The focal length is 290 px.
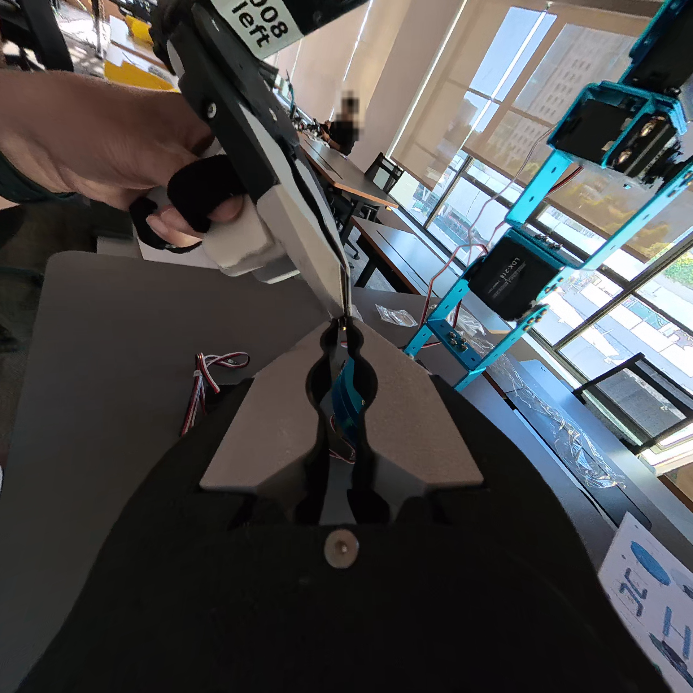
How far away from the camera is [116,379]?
24.1 centimetres

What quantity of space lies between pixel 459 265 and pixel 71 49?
236.79 inches

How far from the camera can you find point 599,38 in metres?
2.646

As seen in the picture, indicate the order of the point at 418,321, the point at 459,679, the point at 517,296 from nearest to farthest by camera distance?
the point at 459,679 → the point at 517,296 → the point at 418,321

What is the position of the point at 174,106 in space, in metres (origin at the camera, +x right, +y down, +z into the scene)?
(-0.086, -0.119, 0.145)

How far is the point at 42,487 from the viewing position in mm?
177

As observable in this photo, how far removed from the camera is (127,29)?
9.365ft

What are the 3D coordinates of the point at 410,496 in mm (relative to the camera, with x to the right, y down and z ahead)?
(14, 34, 65)

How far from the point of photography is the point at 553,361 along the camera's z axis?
9.861ft

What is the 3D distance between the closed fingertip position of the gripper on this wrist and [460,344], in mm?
123

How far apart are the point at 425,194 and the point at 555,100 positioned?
5.597 ft

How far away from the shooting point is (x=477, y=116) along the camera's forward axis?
3525mm

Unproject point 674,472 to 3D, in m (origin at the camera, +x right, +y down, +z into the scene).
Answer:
(2.302, 0.884, 2.043)

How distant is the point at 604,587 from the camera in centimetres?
31.6

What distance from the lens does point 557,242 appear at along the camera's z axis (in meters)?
3.023

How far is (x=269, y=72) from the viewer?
4.332 m

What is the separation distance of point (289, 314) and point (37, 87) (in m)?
0.284

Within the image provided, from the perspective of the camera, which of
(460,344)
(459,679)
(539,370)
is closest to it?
(459,679)

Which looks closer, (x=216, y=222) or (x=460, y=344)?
(x=216, y=222)

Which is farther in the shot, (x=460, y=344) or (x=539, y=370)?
(x=539, y=370)

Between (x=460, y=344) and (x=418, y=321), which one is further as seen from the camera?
(x=418, y=321)

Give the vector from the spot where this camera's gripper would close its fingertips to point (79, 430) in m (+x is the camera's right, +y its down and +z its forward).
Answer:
(-0.187, 0.073, 0.052)

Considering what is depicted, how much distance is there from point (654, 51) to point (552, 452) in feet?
1.613

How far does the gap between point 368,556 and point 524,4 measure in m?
5.040

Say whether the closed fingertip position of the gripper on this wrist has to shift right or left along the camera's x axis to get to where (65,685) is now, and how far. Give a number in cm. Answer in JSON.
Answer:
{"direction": "left", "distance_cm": 3.5}

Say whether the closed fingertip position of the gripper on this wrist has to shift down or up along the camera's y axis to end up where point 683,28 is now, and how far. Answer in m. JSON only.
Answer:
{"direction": "up", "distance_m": 0.107}

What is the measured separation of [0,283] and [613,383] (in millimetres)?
3397
